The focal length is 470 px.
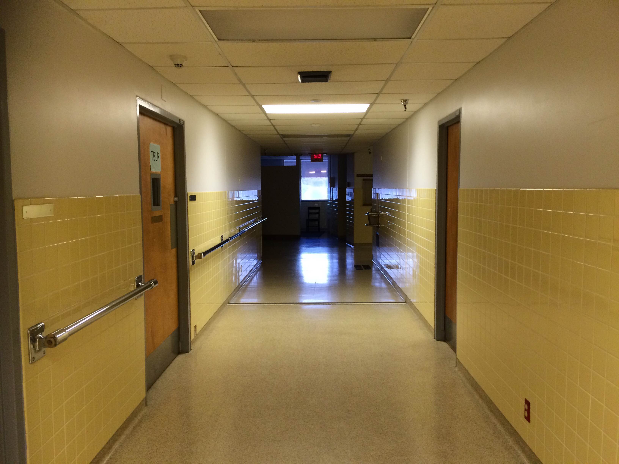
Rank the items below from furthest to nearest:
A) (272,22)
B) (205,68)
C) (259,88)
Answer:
1. (259,88)
2. (205,68)
3. (272,22)

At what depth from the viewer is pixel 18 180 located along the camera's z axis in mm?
2018

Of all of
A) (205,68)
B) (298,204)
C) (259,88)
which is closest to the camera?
(205,68)

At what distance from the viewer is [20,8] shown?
80.7 inches

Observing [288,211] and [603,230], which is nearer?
[603,230]

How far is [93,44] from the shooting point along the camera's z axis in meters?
2.73

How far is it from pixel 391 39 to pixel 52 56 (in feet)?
6.51

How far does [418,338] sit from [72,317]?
369 centimetres

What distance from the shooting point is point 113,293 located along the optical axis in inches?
115

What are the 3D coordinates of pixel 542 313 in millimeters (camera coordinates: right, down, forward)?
(1273, 444, 2562)

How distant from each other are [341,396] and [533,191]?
2.08 metres

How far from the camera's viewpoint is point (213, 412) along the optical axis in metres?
3.43

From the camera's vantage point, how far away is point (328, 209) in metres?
17.3

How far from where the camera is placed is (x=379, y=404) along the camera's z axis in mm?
3521

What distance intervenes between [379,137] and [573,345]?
7072mm

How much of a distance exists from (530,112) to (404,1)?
1.00m

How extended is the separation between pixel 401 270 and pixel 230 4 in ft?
17.2

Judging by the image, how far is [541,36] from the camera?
102 inches

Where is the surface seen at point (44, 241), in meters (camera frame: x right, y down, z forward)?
(-1.22, 0.04, 2.17)

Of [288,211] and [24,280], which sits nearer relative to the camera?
[24,280]

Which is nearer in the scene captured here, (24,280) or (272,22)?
(24,280)

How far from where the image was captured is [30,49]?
2.12 metres

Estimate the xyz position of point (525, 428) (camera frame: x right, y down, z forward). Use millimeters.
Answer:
(1281, 1166, 2781)
